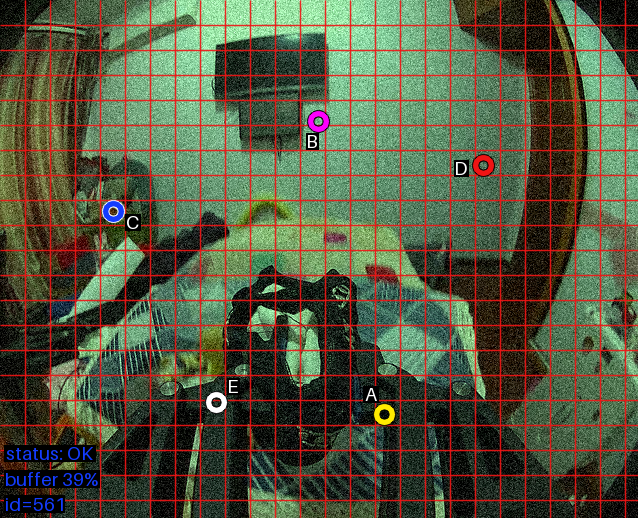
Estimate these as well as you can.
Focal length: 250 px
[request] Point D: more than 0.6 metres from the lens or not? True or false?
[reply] True.
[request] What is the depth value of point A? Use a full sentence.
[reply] The z-distance from the camera to point A is 0.06 metres.
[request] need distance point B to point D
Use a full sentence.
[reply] The segment joining point B and point D has a length of 1.30 metres.
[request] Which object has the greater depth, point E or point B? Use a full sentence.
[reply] Checking point E against point B, the farther from the camera turns out to be point B.
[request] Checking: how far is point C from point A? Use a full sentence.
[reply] The distance from point C to point A is 1.80 metres.
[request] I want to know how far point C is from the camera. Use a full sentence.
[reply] Measured from the camera, point C is 1.21 metres away.
